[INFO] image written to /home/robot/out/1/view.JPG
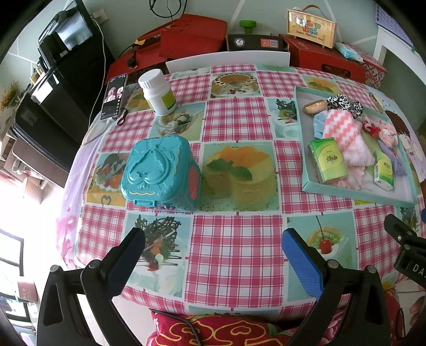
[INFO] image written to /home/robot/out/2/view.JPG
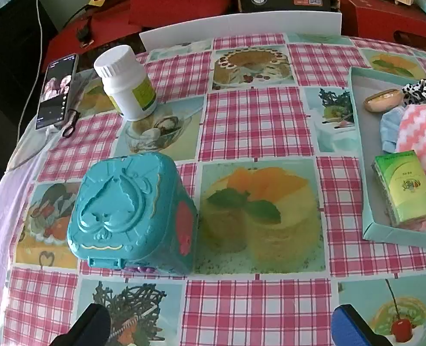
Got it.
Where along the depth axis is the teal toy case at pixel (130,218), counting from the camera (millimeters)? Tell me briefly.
It's 156 millimeters away.
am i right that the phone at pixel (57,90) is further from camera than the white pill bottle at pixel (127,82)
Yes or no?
yes
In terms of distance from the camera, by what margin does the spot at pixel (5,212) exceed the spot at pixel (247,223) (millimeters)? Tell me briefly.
Around 86 millimeters deeper.
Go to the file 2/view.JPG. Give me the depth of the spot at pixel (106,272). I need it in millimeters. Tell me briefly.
I'd estimate 232 millimeters.
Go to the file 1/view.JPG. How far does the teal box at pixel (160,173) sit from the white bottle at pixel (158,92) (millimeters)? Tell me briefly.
I get 209 millimeters.
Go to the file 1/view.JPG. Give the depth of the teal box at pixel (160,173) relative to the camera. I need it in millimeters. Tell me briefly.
I'd estimate 156 millimeters.
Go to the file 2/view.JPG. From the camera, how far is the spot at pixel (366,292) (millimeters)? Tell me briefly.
Close to 170 millimeters.
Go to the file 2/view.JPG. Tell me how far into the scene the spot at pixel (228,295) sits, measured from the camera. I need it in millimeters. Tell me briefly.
The spot at pixel (228,295) sits about 196 millimeters away.
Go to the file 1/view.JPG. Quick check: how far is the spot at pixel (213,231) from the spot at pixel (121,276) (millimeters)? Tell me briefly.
My estimate is 152 millimeters.
